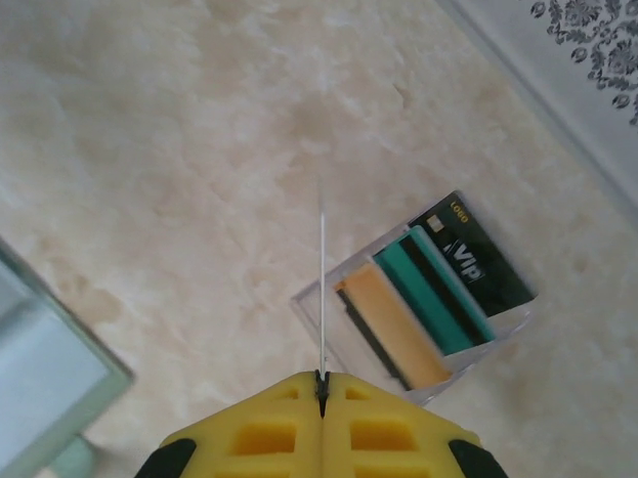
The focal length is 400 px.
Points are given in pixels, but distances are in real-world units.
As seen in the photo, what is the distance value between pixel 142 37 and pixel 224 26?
6.9 centimetres

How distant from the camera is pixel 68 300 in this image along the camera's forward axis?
0.27 m

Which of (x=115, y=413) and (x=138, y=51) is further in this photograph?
(x=138, y=51)

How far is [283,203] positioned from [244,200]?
1.19 inches

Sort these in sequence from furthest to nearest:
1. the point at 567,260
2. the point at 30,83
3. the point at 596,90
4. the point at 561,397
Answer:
the point at 596,90
the point at 567,260
the point at 561,397
the point at 30,83

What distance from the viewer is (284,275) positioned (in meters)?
0.30

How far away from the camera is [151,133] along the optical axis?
1.020 feet

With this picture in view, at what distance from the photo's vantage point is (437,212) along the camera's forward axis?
0.28m

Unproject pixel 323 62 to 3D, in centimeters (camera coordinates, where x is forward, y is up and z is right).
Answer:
(36.6, 16.0, 0.4)

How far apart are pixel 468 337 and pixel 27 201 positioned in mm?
314

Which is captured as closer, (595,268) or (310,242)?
(310,242)

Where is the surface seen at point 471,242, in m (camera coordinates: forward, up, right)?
(0.266, -0.002, 0.101)

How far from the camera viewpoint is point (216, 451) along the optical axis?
6.0 cm

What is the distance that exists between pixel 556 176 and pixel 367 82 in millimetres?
206

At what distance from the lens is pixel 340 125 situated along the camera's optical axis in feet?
1.15

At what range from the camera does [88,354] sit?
0.835 feet

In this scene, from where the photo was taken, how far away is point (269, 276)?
0.30 m

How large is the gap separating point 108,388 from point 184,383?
47 mm

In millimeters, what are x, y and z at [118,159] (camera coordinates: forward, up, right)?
(300, 59, -149)

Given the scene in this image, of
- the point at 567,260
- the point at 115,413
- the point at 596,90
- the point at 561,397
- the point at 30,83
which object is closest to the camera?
the point at 115,413

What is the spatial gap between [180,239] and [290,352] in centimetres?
11.4

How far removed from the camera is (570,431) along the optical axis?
0.32 metres

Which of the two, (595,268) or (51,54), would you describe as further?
(595,268)
